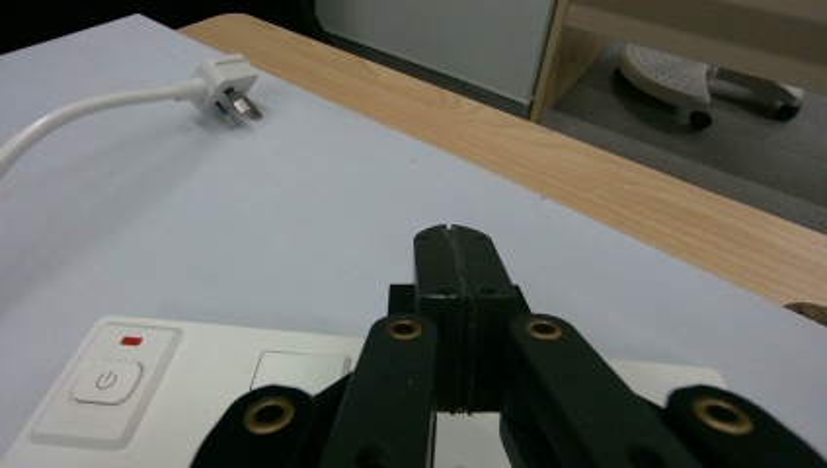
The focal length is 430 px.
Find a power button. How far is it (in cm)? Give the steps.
Pixel: (110, 377)
Endpoints: (78, 379), (136, 385)
Size in pixels = sqrt((136 - 78)^2 + (385 - 379)^2) = 58 px
True size ≈ 1.9 cm
Distance from the camera = focal length * true size / size in pixels = 430 * 1.9 / 58 = 14.1 cm
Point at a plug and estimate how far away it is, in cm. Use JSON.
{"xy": [229, 75], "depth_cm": 25.3}
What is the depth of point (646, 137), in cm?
137.7
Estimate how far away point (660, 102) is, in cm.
152.5
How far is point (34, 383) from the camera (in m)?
0.155
